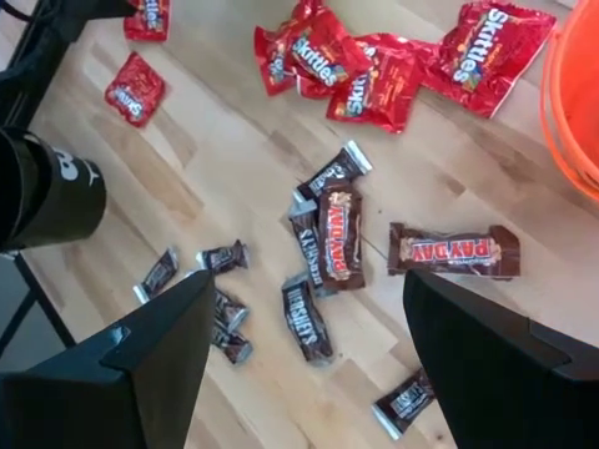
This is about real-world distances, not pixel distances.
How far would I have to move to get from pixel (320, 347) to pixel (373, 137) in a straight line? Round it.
Best guess: 19 cm.
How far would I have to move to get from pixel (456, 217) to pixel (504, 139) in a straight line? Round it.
Best guess: 7 cm.
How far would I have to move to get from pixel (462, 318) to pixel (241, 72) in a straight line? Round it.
Best guess: 39 cm.
